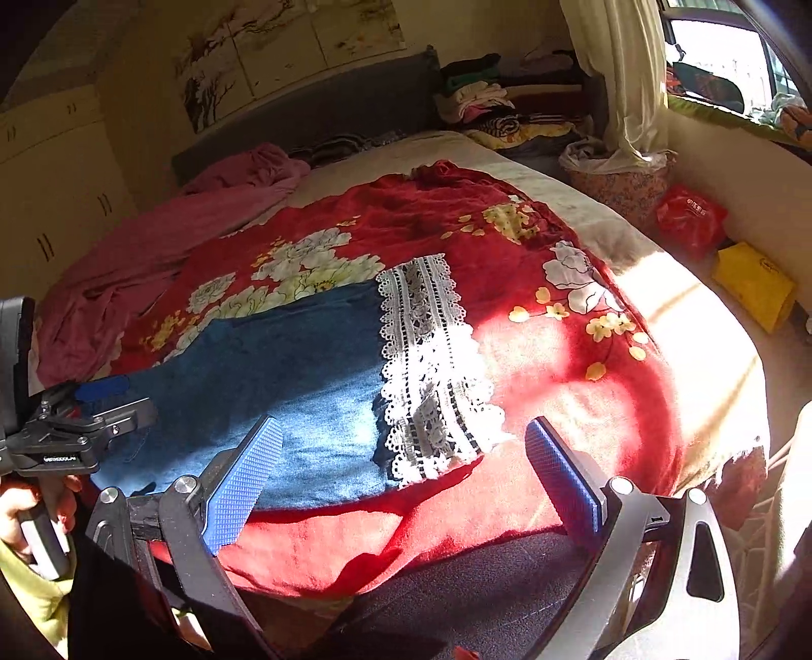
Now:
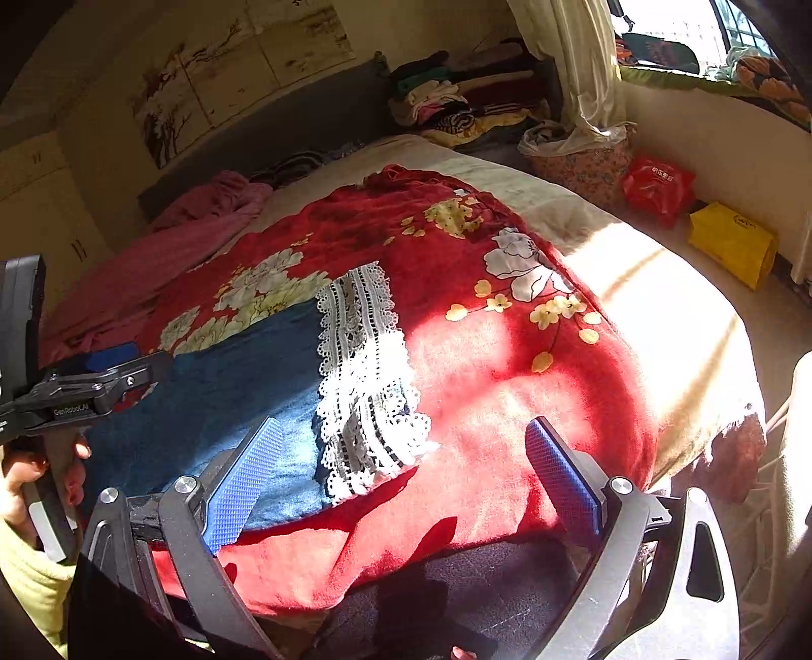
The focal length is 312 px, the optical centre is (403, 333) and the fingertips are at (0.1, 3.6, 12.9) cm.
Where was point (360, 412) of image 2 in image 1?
[439, 398]
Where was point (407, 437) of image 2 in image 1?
[489, 426]
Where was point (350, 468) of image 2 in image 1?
[421, 452]
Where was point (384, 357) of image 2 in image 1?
[456, 348]
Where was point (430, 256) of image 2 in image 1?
[491, 256]
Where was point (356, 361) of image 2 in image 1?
[424, 348]
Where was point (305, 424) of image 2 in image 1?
[365, 405]
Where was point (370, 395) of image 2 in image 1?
[449, 383]
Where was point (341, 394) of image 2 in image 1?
[410, 379]
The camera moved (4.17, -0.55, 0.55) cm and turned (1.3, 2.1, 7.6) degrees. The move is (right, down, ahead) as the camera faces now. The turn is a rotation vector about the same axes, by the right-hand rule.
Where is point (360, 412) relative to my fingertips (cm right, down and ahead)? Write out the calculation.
Same point in image 1: (439, 398)
Lens distortion: small
Without the rotation = (439, 398) rotated by (-1.3, -2.1, -7.6) degrees = (436, 401)
Parallax in x = 436 - 360 = 76 px
Pixels from centre = 436 - 403 = 33 px
Depth = (focal length · move right - pixels from centre · move ahead) / parallax = (312 · 4.17 - 33 · 0.55) / 76 = (1301.04 - 18.15) / 76 = 1282.89 / 76 = 16.9 cm
Right of the camera ≈ -2.4 cm
Down from the camera ≈ 4.4 cm
Offset = (right, down, depth) - fingertips = (-2.4, 4.4, 16.9) - (0.1, 3.6, 12.9) = (-2.5, 0.8, 4.0) cm
If I closed now, would that point be between the fingertips? no
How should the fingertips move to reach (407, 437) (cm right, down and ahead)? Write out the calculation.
Same point in image 1: (489, 426)
Lens distortion: small
Without the rotation = (489, 426) rotated by (-1.3, -2.1, -7.6) degrees = (489, 421)
Parallax in x = 489 - 407 = 82 px
Pixels from centre = 489 - 403 = 86 px
Depth = (focal length · move right - pixels from centre · move ahead) / parallax = (312 · 4.17 - 86 · 0.55) / 82 = (1301.04 - 47.3) / 82 = 1253.74 / 82 = 15.3 cm
Right of the camera = (x - centre x) · depth / focal length = (407 - 403) · 15.3 / 312 = 0.2 cm
Down from the camera = (y - centre y) · depth / focal length = (437 - 333) · 15.3 / 312 = 5.1 cm
Offset = (right, down, depth) - fingertips = (0.2, 5.1, 15.3) - (0.1, 3.6, 12.9) = (0.1, 1.5, 2.4) cm
If I closed now, would that point be between the fingertips? no
